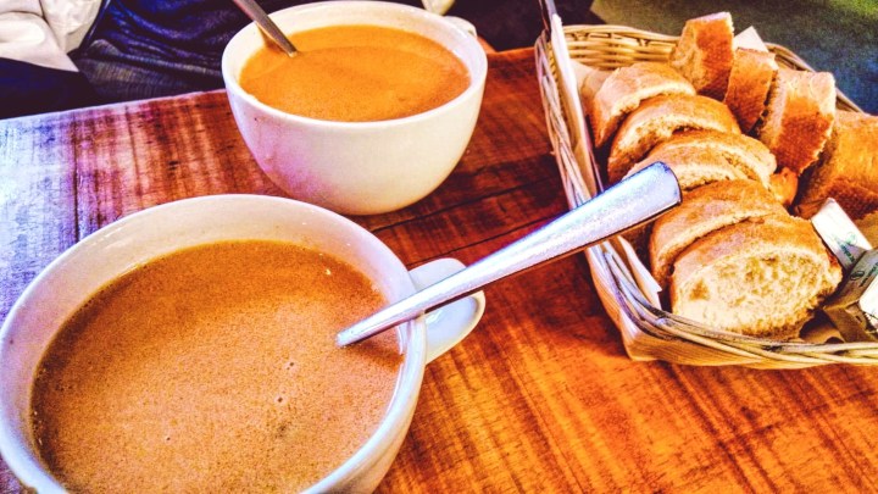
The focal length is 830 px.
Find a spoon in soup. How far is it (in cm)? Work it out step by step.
Position in the image: (538, 245)
Edge pixels: (335, 343), (677, 182)
Size in pixels = √((677 − 335)² + (343 − 182)²) = 378 px
Actual size ≈ 11.4 cm
Depth = focal length × actual size / size in pixels = 830 × 11.4 / 378 = 25.0 cm
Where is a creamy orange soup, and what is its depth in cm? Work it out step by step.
Position in the image: (215, 376)
Edge pixels: (35, 416), (394, 336)
Size in pixels = √((394 − 35)² + (416 − 336)²) = 368 px
Actual size ≈ 11.5 cm
Depth = focal length × actual size / size in pixels = 830 × 11.5 / 368 = 25.9 cm
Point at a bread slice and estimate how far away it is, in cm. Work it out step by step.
Position in the image: (755, 277)
Edge pixels: (671, 290), (838, 265)
Size in pixels = √((838 − 671)² + (290 − 265)²) = 169 px
Actual size ≈ 6.9 cm
Depth = focal length × actual size / size in pixels = 830 × 6.9 / 169 = 33.9 cm
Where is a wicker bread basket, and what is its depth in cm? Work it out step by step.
Position in the image: (616, 253)
Edge pixels: (548, 31), (740, 365)
Size in pixels = √((740 − 548)² + (365 − 31)²) = 385 px
Actual size ≈ 15.2 cm
Depth = focal length × actual size / size in pixels = 830 × 15.2 / 385 = 32.8 cm
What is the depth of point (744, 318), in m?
0.346
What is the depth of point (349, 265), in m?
0.291
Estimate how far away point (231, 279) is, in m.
0.287
